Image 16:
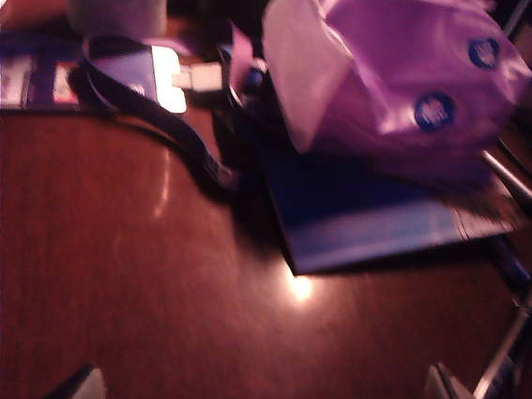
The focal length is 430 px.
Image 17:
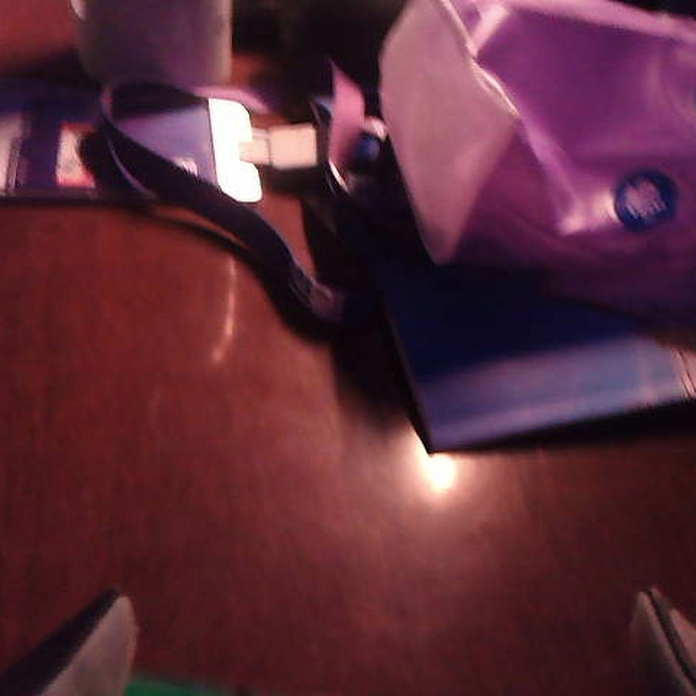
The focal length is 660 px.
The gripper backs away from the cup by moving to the right.
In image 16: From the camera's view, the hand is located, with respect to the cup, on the right.
